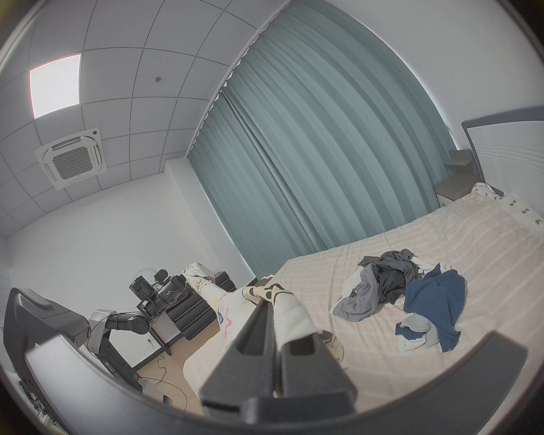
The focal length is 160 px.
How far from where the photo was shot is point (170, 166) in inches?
103.22

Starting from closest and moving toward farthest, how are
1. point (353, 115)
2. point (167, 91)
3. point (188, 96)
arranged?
point (353, 115) → point (167, 91) → point (188, 96)

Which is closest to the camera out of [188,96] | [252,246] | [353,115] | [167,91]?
[353,115]

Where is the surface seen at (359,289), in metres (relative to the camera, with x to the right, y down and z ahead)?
(0.392, 0.323, 0.608)

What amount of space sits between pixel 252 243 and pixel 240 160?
4.410ft

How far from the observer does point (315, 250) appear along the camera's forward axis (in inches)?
73.19

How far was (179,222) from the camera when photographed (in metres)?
2.75

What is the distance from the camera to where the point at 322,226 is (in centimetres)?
171.4

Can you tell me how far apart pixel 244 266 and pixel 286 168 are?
6.757 ft

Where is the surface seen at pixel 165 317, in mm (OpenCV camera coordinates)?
(-1723, 1628, 1951)

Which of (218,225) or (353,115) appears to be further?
(218,225)

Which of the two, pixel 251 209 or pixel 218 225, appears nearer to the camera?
pixel 251 209

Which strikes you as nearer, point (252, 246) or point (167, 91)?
point (167, 91)

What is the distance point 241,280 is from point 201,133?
2.78m

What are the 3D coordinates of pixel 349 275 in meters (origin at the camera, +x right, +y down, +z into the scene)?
(0.491, 0.366, 0.895)

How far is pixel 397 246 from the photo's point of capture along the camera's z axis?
2.661 ft

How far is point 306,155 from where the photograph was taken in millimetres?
1513

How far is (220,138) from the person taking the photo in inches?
85.32

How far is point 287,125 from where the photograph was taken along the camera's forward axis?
1498 millimetres

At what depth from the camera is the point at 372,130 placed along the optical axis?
42.37 inches

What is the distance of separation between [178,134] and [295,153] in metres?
2.07

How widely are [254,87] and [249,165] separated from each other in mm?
995

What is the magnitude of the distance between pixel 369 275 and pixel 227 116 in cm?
240.7
